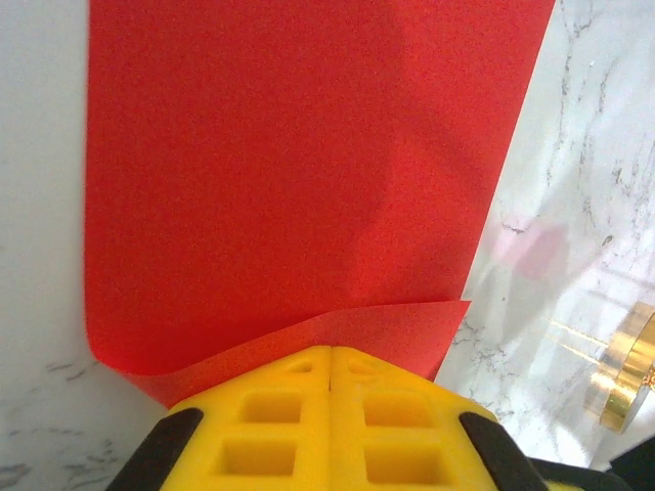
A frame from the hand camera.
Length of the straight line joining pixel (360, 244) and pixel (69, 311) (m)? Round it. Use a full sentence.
Between pixel (360, 244) and pixel (69, 311), the distance is 0.06 m.
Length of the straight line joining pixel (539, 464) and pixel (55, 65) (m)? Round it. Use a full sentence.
Between pixel (539, 464) and pixel (55, 65), the distance is 0.14 m.
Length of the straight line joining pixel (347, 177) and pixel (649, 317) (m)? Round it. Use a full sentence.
Between pixel (347, 177) and pixel (649, 317), the distance is 0.51 m.
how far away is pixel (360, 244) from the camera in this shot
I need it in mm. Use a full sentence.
The camera sees pixel (360, 244) at a depth of 89 mm.
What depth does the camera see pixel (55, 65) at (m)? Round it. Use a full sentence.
From the viewpoint of this photo, pixel (55, 65) is 0.04 m away.
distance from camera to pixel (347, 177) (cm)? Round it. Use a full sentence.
The z-distance from the camera to pixel (347, 177) is 8 cm.
